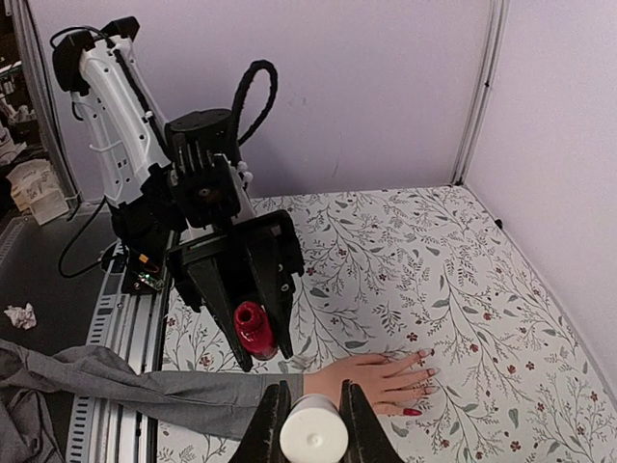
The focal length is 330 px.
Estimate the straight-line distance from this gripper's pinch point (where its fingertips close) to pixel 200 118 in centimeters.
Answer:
25.4

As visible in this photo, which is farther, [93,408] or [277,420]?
[93,408]

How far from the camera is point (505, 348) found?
17.53 inches

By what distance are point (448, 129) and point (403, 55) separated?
23.9cm

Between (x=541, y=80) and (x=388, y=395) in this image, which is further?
(x=541, y=80)

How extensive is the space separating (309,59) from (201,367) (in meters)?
0.596

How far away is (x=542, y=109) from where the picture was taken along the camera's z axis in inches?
20.65

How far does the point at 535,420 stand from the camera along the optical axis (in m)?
0.347

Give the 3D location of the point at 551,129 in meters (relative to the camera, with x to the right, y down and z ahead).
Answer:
(0.481, -0.198, 0.510)

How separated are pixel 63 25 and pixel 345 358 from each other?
2.641 feet

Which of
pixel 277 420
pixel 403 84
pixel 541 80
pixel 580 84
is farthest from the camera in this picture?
pixel 403 84

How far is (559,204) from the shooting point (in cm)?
51.7

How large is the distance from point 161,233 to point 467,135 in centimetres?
76.0

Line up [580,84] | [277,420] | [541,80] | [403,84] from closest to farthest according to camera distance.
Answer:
1. [277,420]
2. [580,84]
3. [541,80]
4. [403,84]

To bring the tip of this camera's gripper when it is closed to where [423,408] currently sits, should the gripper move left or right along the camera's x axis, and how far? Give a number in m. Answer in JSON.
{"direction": "right", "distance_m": 0.153}

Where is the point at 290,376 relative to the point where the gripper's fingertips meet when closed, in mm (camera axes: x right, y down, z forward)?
(-25, 131, 290)

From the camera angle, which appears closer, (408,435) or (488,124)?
(408,435)

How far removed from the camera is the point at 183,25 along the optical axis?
1.707 ft

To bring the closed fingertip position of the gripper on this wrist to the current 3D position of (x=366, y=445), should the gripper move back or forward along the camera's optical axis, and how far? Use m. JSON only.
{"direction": "back", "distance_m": 0.034}

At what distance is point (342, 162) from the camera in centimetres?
78.7

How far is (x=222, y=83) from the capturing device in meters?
0.616

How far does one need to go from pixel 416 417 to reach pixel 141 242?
0.513 metres

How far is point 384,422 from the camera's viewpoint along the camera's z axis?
370 mm

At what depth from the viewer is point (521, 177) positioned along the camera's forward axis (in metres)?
0.621

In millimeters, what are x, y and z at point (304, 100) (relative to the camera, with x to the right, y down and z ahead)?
(-12, -277, 672)

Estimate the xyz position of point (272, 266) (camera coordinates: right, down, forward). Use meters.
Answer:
(-0.025, 0.024, 0.215)

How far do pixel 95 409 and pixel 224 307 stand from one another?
0.355m
